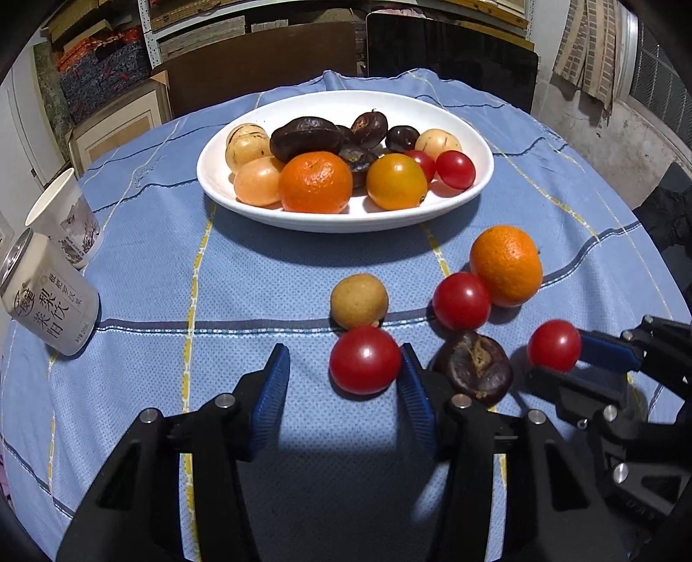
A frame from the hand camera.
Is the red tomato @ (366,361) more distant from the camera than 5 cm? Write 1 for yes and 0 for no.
1

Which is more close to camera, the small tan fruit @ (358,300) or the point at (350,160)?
small tan fruit @ (358,300)

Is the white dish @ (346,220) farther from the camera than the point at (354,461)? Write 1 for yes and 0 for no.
1

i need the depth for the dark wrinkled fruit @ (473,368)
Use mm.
99

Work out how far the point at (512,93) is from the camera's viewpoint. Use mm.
918

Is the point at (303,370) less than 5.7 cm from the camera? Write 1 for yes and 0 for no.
0

